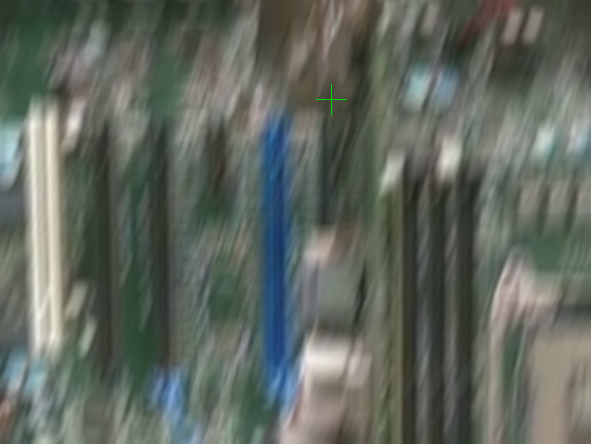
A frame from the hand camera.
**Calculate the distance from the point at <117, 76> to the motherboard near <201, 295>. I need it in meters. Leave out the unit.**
0.084

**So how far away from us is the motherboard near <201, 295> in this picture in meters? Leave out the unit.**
0.317

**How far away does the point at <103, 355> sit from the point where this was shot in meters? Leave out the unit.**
0.311

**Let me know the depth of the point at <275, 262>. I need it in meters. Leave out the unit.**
0.316

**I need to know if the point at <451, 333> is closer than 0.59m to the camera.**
Yes

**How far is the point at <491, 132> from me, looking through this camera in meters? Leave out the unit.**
0.324

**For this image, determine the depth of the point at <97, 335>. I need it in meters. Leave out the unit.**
0.312

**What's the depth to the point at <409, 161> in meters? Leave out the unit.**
0.314

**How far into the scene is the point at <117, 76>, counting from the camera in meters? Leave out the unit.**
0.317

